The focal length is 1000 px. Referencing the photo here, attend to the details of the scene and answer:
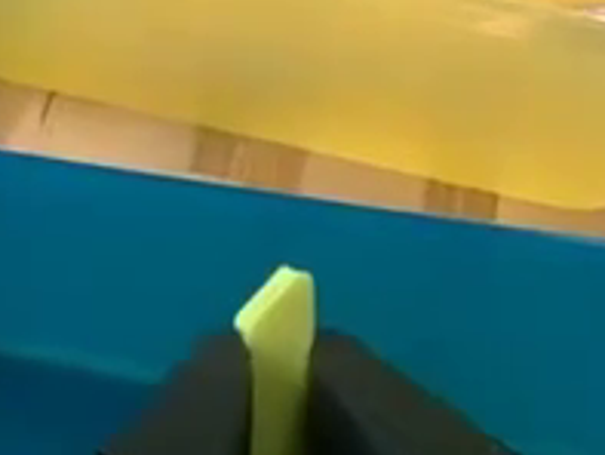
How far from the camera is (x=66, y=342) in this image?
0.201 metres

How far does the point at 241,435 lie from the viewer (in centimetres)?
7.9

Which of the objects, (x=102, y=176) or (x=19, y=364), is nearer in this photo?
(x=102, y=176)

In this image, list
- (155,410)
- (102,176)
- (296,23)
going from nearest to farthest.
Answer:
1. (155,410)
2. (102,176)
3. (296,23)

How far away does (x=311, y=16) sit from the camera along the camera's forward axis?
184 millimetres

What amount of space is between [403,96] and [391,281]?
55mm

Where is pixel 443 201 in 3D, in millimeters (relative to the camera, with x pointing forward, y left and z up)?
(223, -30, 6)

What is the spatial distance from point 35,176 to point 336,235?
1.89 inches

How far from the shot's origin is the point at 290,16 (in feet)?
0.610

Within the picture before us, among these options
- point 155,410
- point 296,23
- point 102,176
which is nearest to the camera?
point 155,410

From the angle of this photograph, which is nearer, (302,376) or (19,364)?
(302,376)

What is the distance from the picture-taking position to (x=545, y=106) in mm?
192

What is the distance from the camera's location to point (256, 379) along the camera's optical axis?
96 millimetres

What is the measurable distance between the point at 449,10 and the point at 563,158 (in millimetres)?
48

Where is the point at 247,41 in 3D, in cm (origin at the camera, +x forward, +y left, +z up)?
(19.6, 1.1, 3.7)

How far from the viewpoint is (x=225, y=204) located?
149 millimetres

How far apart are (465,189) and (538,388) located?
2.39 inches

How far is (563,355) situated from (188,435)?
10.1 centimetres

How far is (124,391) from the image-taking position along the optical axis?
20.1 centimetres

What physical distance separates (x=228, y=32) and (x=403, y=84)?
0.036 metres

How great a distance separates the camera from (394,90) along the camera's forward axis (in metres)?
0.200

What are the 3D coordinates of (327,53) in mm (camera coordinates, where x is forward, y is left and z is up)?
(193, -4, 33)

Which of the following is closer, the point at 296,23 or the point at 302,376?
the point at 302,376
